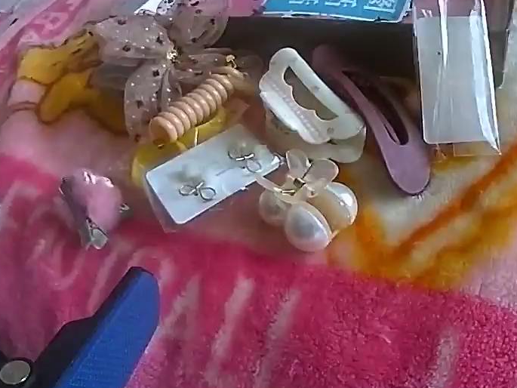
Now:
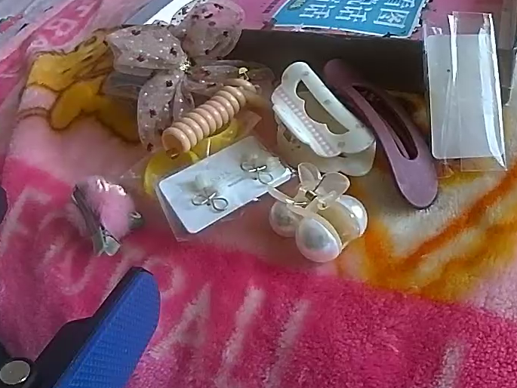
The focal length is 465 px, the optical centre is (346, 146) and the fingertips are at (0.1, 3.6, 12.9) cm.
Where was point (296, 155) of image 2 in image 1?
[285, 142]
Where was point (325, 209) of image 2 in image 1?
[314, 196]
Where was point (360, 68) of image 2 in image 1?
[349, 53]
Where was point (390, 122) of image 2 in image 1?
[380, 108]
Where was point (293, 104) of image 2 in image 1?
[281, 91]
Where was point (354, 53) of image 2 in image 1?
[343, 39]
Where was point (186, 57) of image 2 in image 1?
[172, 46]
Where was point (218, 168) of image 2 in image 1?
[206, 157]
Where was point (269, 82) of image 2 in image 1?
[257, 69]
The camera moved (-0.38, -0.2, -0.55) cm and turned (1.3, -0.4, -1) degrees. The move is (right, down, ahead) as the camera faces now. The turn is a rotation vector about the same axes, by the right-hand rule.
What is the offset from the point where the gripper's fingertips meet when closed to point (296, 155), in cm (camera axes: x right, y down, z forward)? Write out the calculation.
Same point in image 1: (285, 142)
Lens distortion: small
With the camera's turn undone = (285, 142) rotated by (-1.3, 0.4, 1) degrees = (288, 152)
Disparity in x = 288 - 296 = -8 px, too small to triangulate
Depth by eye ~ 25.4 cm
Right of the camera = (x - centre x) * depth / focal length = (296 - 346) * 25.4 / 465 = -2.7 cm
Down from the camera = (y - centre y) * depth / focal length = (155 - 146) * 25.4 / 465 = 0.5 cm
Offset = (right, down, depth) - fingertips = (-2.7, 0.5, 25.4) - (0.1, 3.6, 12.9) = (-2.8, -3.1, 12.5) cm
Between the fingers? no
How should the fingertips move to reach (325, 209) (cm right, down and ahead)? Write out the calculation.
Same point in image 1: (314, 196)
Lens distortion: small
With the camera's turn undone = (314, 196) rotated by (-1.3, 0.4, 1) degrees = (316, 206)
Disparity in x = 316 - 325 = -9 px, too small to triangulate
Depth by eye ~ 21.7 cm
Right of the camera = (x - centre x) * depth / focal length = (325 - 346) * 21.7 / 465 = -1.0 cm
Down from the camera = (y - centre y) * depth / focal length = (209 - 146) * 21.7 / 465 = 2.9 cm
Offset = (right, down, depth) - fingertips = (-1.0, 2.9, 21.7) - (0.1, 3.6, 12.9) = (-1.1, -0.7, 8.8) cm
Between the fingers? no
